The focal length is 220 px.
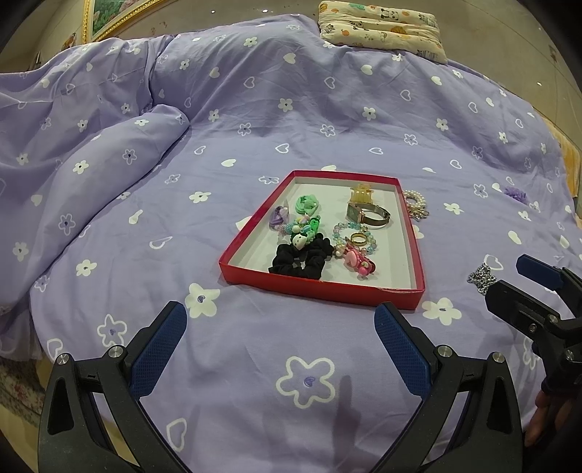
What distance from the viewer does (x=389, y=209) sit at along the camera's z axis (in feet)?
1.114

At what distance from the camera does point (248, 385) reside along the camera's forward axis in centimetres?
14.5

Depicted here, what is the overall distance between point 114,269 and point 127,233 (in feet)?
0.304

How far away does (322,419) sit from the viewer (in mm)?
114

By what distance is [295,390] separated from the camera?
133mm

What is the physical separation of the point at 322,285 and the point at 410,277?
0.105 meters

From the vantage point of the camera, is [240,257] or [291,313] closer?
[291,313]

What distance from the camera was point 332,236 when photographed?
298 millimetres

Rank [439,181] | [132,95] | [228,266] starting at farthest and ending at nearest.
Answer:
1. [132,95]
2. [439,181]
3. [228,266]

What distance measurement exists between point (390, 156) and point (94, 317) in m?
0.655

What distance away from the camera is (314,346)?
0.162 m

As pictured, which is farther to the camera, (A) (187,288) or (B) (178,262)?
(B) (178,262)

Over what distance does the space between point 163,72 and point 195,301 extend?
828 mm

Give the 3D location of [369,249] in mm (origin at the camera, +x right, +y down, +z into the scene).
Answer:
(109, 12, 263)

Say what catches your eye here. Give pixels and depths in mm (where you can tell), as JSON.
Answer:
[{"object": "black scrunchie", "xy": [302, 256], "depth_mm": 250}, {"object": "pearl bracelet", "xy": [416, 205]}, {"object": "pink clip", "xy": [358, 261], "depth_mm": 234}, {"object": "silver chain", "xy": [482, 277]}, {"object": "red tray", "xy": [320, 286], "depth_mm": 199}, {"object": "gold watch", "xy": [367, 215]}]

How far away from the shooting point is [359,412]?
0.370 feet

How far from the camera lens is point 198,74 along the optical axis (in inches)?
21.91

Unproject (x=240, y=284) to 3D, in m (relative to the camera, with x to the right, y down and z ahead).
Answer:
(-0.043, 0.048, 0.237)
